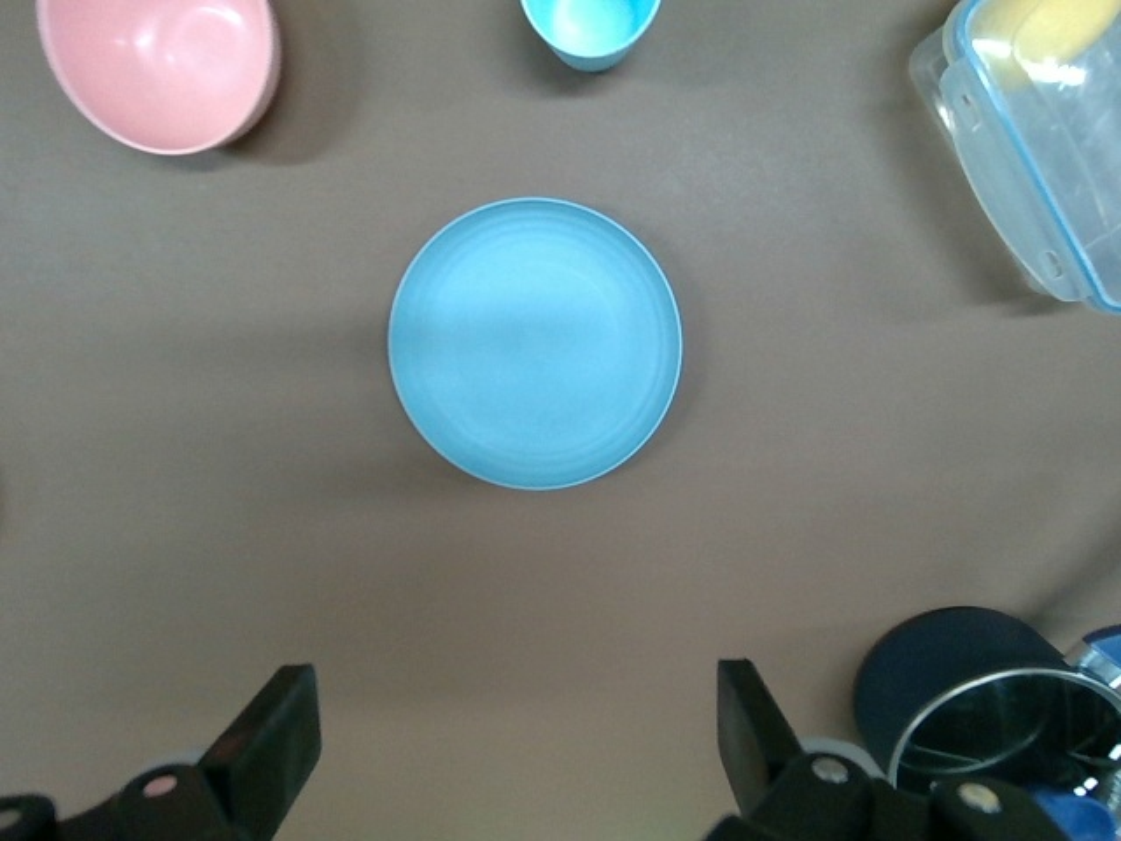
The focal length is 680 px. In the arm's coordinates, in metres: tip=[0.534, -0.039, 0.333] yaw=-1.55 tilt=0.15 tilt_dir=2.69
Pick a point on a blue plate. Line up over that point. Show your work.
Blue plate: at (535, 325)
Where the gripper would land: (577, 389)
Offset right in the image ≈ -0.030 m
Offset up in the image ≈ 0.047 m
Image right, in the arm's axes = (cos(yaw), sin(yaw)) = (cos(-1.55), sin(-1.55)) = (0.021, -1.000)
Image up, in the arm's axes = (-sin(yaw), cos(yaw)) = (1.000, 0.021)
Move = offset right * image right + offset up * image up = -0.030 * (0.021, -1.000) + 0.047 * (1.000, 0.021) = (0.046, 0.031) m
Target = tip + move = (0.534, -0.039) + (0.046, 0.031) = (0.580, -0.008) m
Distance to move = sqrt(0.046^2 + 0.031^2) = 0.055 m
Lined up before the move (within 0.02 m)? 0.055 >= 0.02, so no
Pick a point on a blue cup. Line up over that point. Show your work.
Blue cup: at (589, 34)
Where the gripper would land: (577, 389)
Offset right in the image ≈ 0.009 m
Offset up in the image ≈ 0.230 m
Image right, in the arm's axes = (cos(yaw), sin(yaw)) = (cos(-1.55), sin(-1.55)) = (0.021, -1.000)
Image up, in the arm's axes = (-sin(yaw), cos(yaw)) = (1.000, 0.021)
Move = offset right * image right + offset up * image up = 0.009 * (0.021, -1.000) + 0.230 * (1.000, 0.021) = (0.230, -0.004) m
Target = tip + move = (0.534, -0.039) + (0.230, -0.004) = (0.764, -0.043) m
Distance to move = sqrt(0.230^2 + (-0.004)^2) = 0.230 m
Lined up before the move (within 0.02 m)? 0.230 >= 0.02, so no
